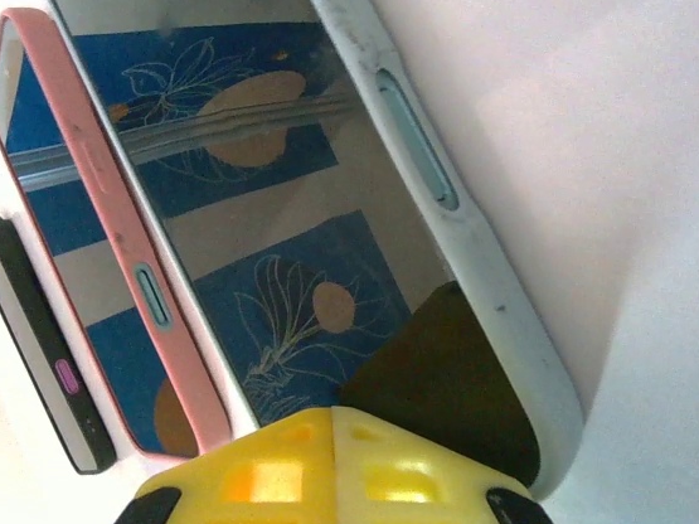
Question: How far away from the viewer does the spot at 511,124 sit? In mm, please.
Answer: Estimated at 65 millimeters.

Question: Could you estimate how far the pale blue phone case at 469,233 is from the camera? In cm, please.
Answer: The camera is 7.2 centimeters from the pale blue phone case at 469,233.

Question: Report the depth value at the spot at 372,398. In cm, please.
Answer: Somewhere near 9.5 centimeters.

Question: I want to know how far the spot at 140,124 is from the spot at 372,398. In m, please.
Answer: I get 0.079 meters.

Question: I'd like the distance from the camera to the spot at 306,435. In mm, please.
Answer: The depth is 80 millimeters.

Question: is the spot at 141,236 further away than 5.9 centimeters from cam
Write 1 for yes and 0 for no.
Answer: 1

